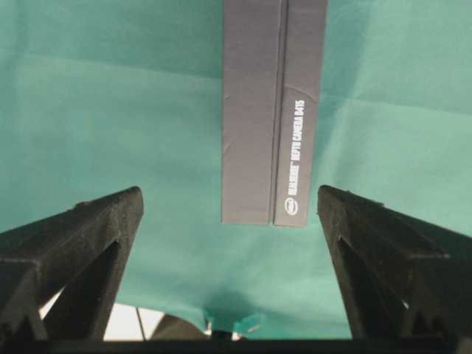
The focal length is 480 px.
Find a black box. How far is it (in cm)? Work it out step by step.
Pixel: (273, 110)
Edges: (223, 112), (318, 113)
Span in pixels = √((318 − 223)² + (113 − 112)²) = 95 px
Actual span ≈ 5.4 cm
Depth = focal length × actual span ÷ span in pixels = 480 × 5.4 ÷ 95 = 27.3 cm
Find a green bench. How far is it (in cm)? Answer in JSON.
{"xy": [111, 96], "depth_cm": 36.6}
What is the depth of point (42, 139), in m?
0.386
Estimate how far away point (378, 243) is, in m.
0.107
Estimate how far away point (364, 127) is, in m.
0.357
